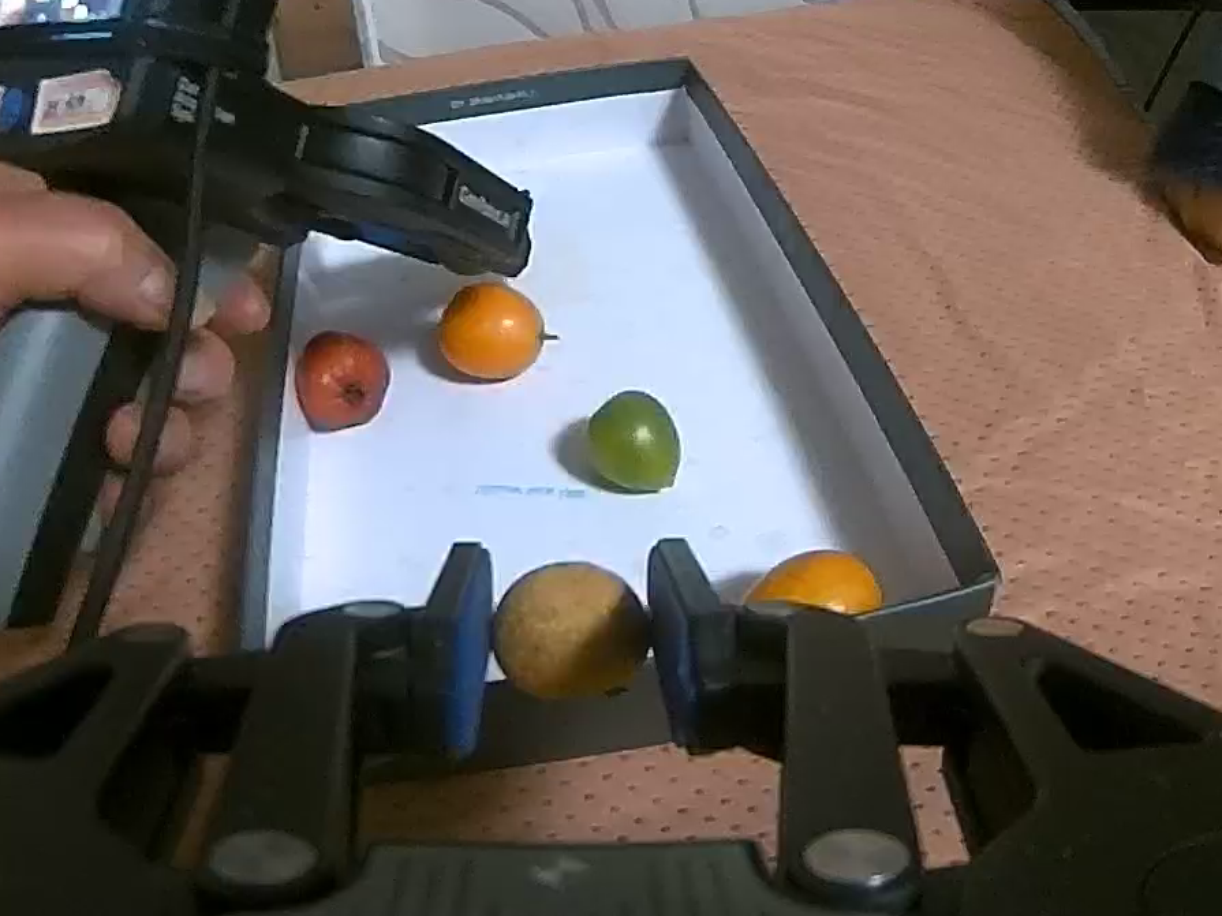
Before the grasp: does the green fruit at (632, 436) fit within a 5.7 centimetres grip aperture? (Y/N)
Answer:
Y.
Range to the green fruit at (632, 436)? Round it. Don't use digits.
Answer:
Twenty-nine centimetres.
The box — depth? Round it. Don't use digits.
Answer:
Thirty-eight centimetres.
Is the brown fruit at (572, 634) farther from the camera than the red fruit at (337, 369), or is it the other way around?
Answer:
The red fruit.
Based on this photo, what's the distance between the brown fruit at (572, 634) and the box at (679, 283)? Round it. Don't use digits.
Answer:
Twenty-six centimetres.
